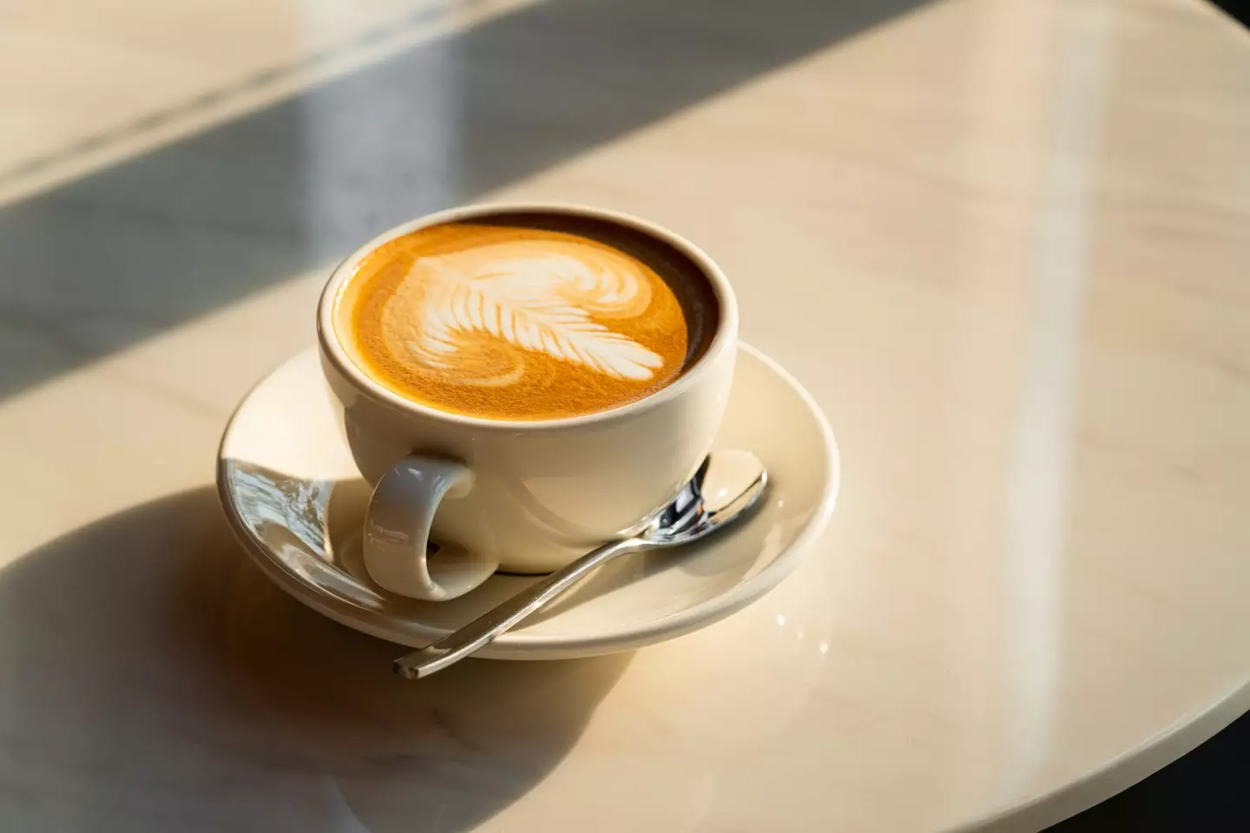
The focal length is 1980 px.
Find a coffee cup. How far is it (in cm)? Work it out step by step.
Pixel: (520, 383)
Edges: (366, 477), (715, 264)
Size in the image = sqrt((715 - 366)^2 + (477 - 264)^2) = 409 px
Actual size ≈ 10.0 cm
Distance = focal length * actual size / size in the image = 1980 * 10.0 / 409 = 48.4 cm
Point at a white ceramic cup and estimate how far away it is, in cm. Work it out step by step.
Pixel: (516, 458)
Edges: (374, 488), (726, 395)
Size in the image = sqrt((726 - 374)^2 + (488 - 395)^2) = 364 px
Actual size ≈ 8.6 cm
Distance = focal length * actual size / size in the image = 1980 * 8.6 / 364 = 46.8 cm
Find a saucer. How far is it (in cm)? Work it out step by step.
Pixel: (598, 614)
Edges: (227, 514), (818, 529)
Size in the image = sqrt((818 - 227)^2 + (529 - 514)^2) = 591 px
Actual size ≈ 14.7 cm
Distance = focal length * actual size / size in the image = 1980 * 14.7 / 591 = 49.2 cm
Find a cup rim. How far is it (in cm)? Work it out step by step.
Pixel: (526, 426)
Edges: (317, 321), (736, 313)
Size in the image = sqrt((736 - 317)^2 + (321 - 313)^2) = 419 px
Actual size ≈ 10.4 cm
Distance = focal length * actual size / size in the image = 1980 * 10.4 / 419 = 49.1 cm
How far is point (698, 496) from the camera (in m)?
0.516
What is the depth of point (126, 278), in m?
0.626
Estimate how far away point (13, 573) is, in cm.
49.9
